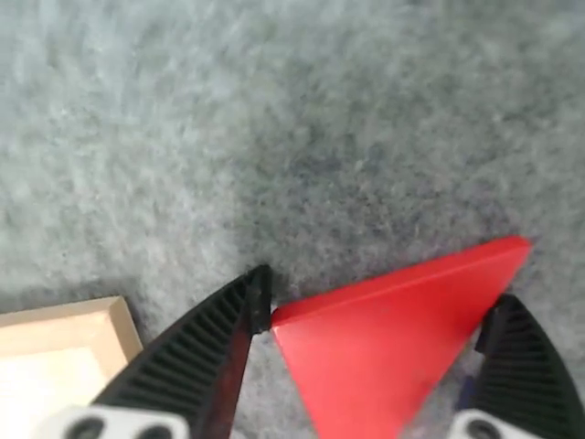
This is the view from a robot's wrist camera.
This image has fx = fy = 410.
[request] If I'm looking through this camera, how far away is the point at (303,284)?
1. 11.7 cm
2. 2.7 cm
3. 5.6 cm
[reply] 1. 11.7 cm
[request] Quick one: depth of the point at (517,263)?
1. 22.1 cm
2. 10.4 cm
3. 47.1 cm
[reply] 2. 10.4 cm
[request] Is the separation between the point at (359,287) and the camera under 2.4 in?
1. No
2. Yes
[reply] 1. No
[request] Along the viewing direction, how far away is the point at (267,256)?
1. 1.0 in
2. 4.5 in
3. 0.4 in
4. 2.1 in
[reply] 2. 4.5 in
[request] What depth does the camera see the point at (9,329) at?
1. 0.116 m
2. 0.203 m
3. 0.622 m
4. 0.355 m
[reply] 1. 0.116 m
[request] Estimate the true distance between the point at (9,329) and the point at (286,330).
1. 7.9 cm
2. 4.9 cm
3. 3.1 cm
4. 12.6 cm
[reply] 1. 7.9 cm
